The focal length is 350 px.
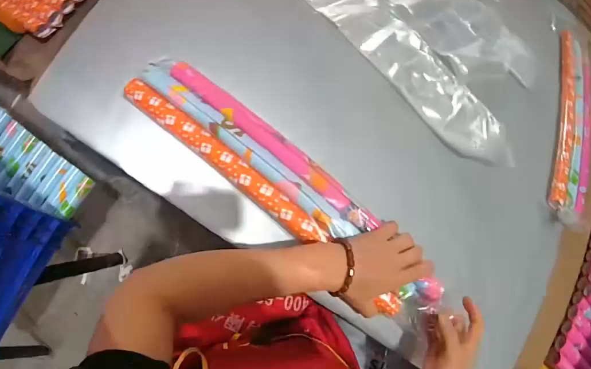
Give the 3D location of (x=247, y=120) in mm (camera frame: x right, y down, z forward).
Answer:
(-59, -83, 446)

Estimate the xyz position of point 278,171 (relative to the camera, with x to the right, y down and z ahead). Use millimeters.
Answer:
(-20, -15, 429)

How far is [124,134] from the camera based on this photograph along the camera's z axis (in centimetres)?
133.8

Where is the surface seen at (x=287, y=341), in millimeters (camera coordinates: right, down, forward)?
(-7, 225, 477)

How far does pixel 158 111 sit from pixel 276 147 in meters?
0.166

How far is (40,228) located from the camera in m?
0.395

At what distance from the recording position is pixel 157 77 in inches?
18.06

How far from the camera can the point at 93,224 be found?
37.82 inches

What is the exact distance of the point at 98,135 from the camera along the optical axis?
1.452 metres

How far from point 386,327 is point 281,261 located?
7.46 inches

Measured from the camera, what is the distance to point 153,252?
0.944m

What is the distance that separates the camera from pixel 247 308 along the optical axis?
0.495 metres

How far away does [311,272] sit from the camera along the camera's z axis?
35.3 cm

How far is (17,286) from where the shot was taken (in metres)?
0.397
